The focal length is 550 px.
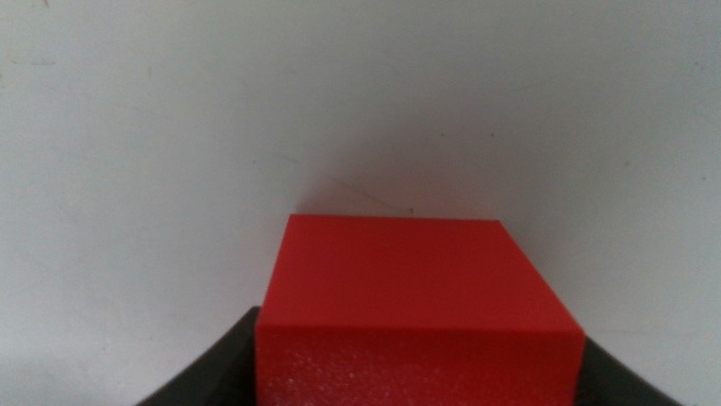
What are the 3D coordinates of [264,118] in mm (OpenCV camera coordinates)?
(-20, -18, 117)

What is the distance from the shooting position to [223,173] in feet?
0.395

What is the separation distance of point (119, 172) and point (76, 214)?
1.4 centimetres

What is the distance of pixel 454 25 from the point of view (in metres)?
0.112

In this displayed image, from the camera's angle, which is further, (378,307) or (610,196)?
(610,196)

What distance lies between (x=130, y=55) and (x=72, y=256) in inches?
1.87

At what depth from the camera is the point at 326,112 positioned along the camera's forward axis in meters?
0.117

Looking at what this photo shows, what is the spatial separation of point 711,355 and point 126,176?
0.465 feet

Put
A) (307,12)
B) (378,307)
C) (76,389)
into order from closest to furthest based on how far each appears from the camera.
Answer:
(378,307) < (307,12) < (76,389)

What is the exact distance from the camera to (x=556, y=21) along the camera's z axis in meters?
0.112

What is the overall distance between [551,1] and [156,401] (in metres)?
0.101

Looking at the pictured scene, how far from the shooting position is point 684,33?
0.369 feet

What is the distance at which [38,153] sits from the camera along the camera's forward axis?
119 mm

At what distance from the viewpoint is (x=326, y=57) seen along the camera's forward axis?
0.114 meters

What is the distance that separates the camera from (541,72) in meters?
0.115

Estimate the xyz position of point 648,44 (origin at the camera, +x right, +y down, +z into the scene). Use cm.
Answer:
(5.8, -3.2, 11.3)

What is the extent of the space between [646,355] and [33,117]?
0.148 metres

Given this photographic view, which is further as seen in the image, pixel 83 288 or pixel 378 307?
pixel 83 288

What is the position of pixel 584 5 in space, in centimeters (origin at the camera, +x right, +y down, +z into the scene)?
(4.5, -3.9, 11.1)

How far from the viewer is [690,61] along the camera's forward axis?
0.114 m

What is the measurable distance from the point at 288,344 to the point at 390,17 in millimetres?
68

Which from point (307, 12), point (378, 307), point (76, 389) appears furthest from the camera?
point (76, 389)

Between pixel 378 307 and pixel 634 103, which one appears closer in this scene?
pixel 378 307
